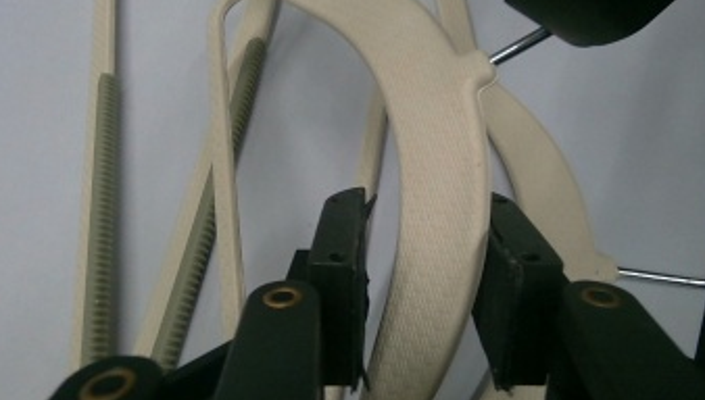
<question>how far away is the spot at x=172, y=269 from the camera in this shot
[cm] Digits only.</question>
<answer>13.9</answer>
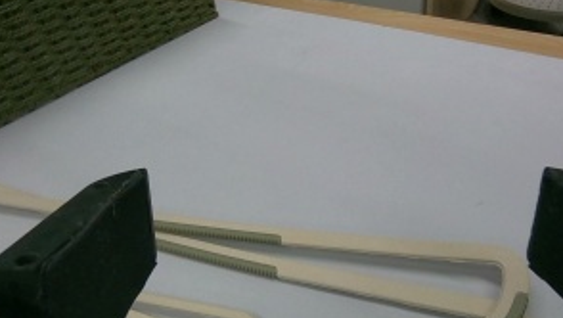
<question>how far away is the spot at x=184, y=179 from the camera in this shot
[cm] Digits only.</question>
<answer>31.9</answer>
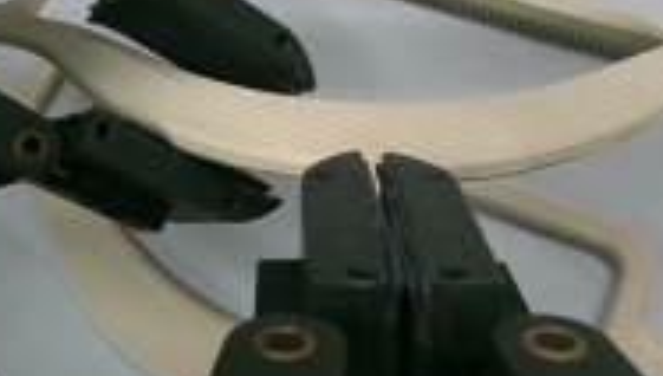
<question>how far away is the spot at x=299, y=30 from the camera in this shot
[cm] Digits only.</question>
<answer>19.7</answer>
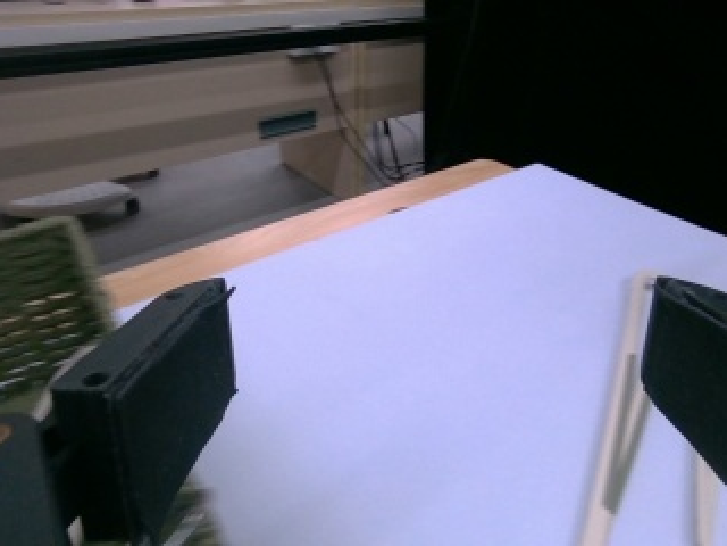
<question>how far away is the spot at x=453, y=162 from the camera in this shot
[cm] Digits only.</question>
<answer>156.9</answer>
